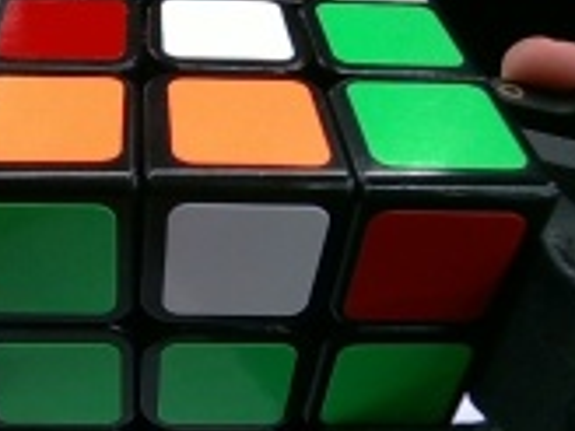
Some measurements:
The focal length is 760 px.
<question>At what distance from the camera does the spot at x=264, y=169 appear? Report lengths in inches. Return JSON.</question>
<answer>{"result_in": 3.1}</answer>
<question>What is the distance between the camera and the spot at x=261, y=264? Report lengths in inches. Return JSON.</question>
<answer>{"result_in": 3.3}</answer>
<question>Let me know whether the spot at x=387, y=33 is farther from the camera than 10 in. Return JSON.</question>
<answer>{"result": false}</answer>
